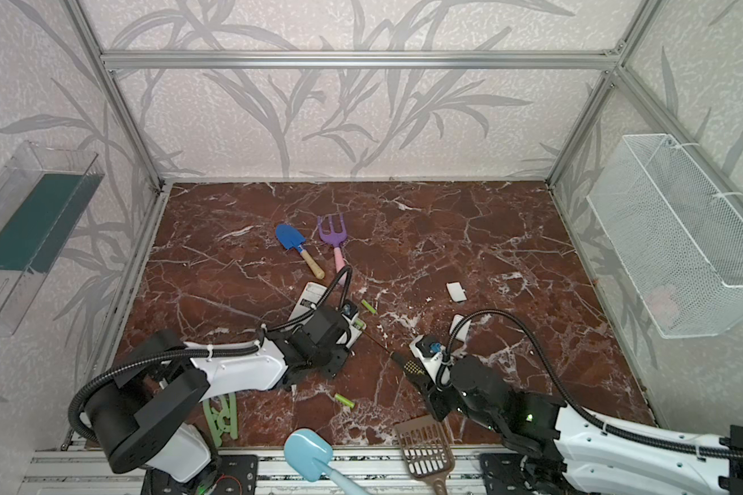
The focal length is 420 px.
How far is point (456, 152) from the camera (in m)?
1.228
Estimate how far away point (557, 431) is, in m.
0.577
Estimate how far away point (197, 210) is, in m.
1.185
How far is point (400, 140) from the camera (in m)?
1.193
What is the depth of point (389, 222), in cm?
115.3
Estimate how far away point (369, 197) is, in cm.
121.8
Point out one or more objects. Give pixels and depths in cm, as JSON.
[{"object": "brown litter scoop", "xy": [426, 442], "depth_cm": 79.4}, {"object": "blue toy shovel", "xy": [288, 236], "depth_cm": 114.0}]
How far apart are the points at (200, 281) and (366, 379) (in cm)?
46.7
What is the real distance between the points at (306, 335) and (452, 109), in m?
0.732
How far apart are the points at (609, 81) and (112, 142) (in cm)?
123.7
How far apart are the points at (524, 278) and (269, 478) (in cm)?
72.8
